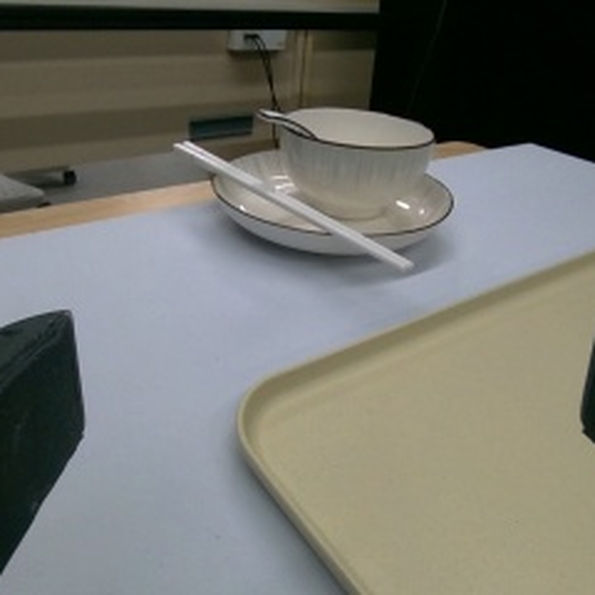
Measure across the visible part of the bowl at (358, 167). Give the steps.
True size ≈ 9.9 cm
Edges: (282, 154), (422, 174)
Apparent size = √((422 − 282)² + (174 − 154)²) = 141 px
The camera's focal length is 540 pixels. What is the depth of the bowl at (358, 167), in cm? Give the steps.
Distance from the camera = focal length × true size ÷ apparent size = 540 × 9.9 ÷ 141 = 37.9 cm
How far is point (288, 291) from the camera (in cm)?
33.1
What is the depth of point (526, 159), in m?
0.604
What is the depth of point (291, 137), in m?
0.371
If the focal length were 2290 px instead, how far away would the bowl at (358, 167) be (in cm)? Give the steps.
Distance from the camera = focal length × true size ÷ apparent size = 2290 × 9.9 ÷ 141 = 160.8 cm
